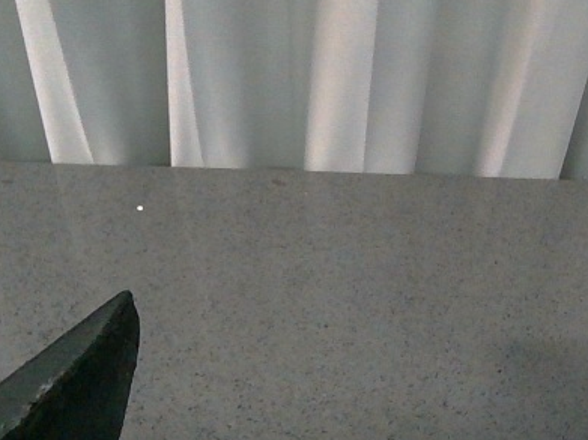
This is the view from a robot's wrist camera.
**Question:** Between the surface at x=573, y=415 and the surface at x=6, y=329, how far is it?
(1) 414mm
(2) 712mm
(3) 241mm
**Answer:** 1

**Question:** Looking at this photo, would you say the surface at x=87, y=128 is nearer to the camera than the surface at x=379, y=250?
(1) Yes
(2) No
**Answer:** 2

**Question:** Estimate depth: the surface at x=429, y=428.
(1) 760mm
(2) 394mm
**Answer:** 2

